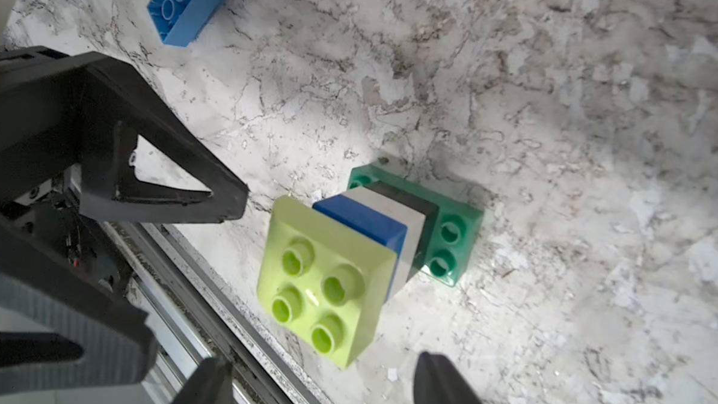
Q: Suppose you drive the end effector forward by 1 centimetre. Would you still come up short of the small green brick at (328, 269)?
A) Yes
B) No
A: A
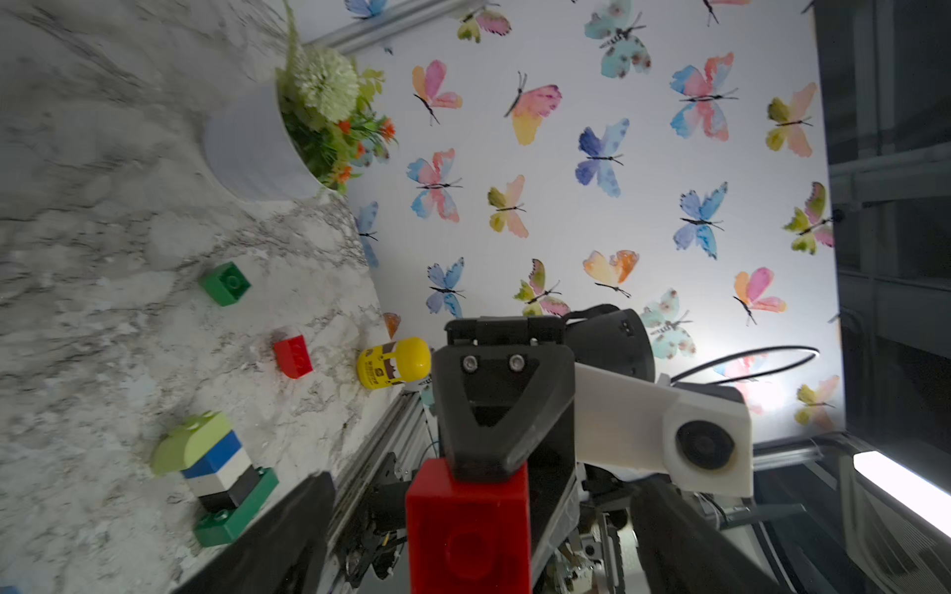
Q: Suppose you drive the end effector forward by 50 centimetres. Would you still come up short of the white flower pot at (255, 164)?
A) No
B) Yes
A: A
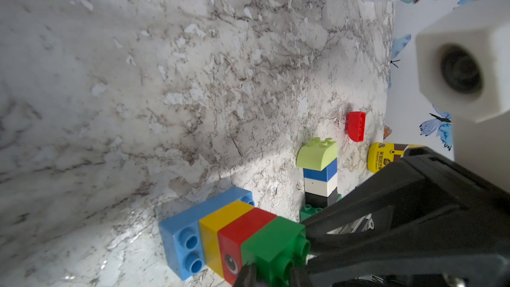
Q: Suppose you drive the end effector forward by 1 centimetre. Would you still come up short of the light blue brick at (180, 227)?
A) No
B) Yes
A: B
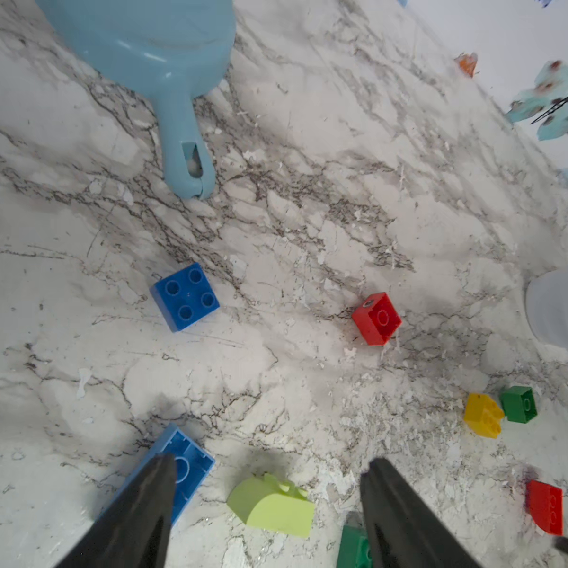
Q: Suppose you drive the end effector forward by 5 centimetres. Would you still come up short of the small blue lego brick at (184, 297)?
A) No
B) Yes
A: B
